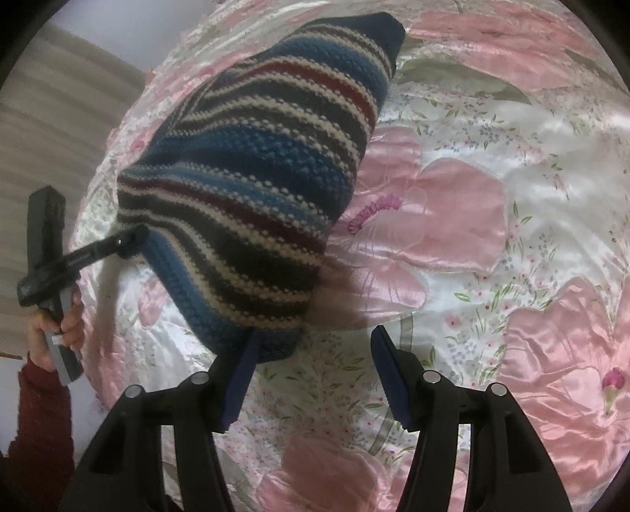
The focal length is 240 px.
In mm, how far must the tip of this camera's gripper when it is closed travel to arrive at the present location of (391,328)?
48

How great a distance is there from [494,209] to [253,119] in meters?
0.158

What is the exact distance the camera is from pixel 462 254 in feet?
0.434

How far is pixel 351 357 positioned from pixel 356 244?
75 mm

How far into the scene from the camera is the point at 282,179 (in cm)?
10.6

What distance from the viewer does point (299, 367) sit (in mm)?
159

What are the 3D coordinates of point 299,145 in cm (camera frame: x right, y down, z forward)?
(-0.8, -5.8, 10.4)

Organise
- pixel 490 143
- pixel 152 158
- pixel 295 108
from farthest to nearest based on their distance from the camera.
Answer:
pixel 152 158
pixel 490 143
pixel 295 108

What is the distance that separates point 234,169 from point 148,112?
21.60 inches

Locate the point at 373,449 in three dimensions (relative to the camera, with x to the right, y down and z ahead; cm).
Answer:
(3.9, 11.9, 12.3)

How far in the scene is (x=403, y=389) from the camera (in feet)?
0.241

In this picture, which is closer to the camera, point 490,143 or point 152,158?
point 490,143

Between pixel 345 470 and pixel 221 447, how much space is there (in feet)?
0.374

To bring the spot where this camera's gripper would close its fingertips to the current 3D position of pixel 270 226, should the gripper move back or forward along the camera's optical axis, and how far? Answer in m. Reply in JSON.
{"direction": "back", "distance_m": 0.022}

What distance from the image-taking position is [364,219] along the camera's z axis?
164mm

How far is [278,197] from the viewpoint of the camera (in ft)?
0.352

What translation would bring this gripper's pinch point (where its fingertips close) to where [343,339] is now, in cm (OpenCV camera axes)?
(1.7, 0.9, 2.3)

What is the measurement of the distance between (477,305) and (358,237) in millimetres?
90

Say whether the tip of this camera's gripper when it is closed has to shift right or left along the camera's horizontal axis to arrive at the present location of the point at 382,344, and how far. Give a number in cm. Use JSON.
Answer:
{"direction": "right", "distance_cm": 2.9}

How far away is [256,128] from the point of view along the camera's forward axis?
0.340 feet

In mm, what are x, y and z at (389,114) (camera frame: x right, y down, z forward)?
(64, -131, 170)

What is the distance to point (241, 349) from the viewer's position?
97mm

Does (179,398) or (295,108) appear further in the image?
(295,108)

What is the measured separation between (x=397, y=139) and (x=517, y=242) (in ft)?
0.392

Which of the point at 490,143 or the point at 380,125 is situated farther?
the point at 380,125

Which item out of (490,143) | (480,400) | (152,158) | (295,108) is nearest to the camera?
(480,400)

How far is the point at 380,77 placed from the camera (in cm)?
11.7
